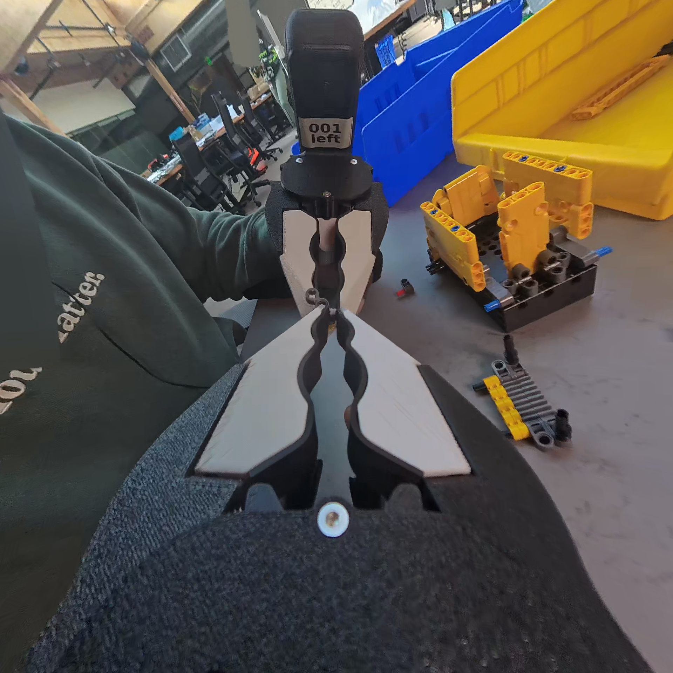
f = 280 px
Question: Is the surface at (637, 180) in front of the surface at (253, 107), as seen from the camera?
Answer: Yes

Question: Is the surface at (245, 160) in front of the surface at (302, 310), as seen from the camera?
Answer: No

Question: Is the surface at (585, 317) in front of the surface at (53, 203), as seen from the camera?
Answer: Yes

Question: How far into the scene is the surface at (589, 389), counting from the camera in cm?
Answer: 15.3

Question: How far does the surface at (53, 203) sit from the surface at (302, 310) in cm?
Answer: 24.6

